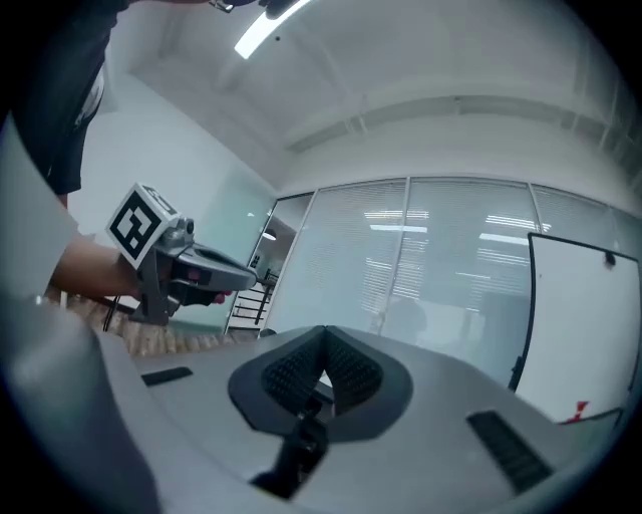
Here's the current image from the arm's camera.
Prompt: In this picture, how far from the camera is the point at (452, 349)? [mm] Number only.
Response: 603

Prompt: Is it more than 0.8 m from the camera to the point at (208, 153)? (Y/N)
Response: Y

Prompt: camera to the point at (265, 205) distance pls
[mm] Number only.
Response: 2243

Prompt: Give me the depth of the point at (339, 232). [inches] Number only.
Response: 54.7

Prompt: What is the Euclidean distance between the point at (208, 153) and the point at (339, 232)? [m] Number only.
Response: 2.119

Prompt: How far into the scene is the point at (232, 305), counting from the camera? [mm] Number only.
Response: 1906

